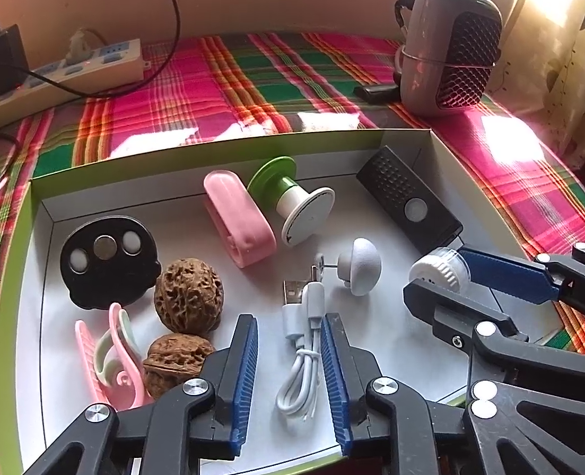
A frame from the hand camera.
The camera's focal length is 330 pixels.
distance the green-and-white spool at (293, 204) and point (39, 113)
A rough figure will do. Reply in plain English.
I'd say 28 centimetres.

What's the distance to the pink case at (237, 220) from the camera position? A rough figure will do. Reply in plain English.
That's 14 centimetres.

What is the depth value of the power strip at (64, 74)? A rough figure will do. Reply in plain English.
23 centimetres, roughly.

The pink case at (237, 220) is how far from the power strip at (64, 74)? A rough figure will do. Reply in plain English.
Somewhere around 26 centimetres.

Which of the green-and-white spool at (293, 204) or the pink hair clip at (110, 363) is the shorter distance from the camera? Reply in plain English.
The pink hair clip is in front.

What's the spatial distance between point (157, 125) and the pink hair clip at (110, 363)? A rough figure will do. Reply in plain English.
Looks like 18 centimetres.

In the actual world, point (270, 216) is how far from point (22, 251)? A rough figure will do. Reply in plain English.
About 12 centimetres.

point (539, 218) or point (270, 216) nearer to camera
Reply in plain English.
Closer: point (270, 216)

